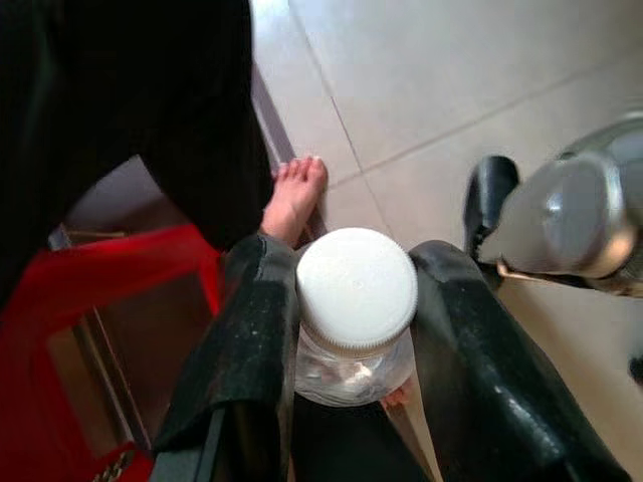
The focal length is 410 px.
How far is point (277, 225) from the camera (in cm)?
65.9
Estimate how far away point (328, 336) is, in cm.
8.2
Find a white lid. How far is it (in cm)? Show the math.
Position in the image: (356, 276)
Endpoints: (351, 227), (364, 352)
Size in pixels = sqrt((364 - 351)^2 + (352 - 227)^2) = 126 px
Actual size ≈ 2.7 cm
Distance = focal length * actual size / size in pixels = 410 * 2.7 / 126 = 8.8 cm
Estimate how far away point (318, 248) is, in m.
0.090
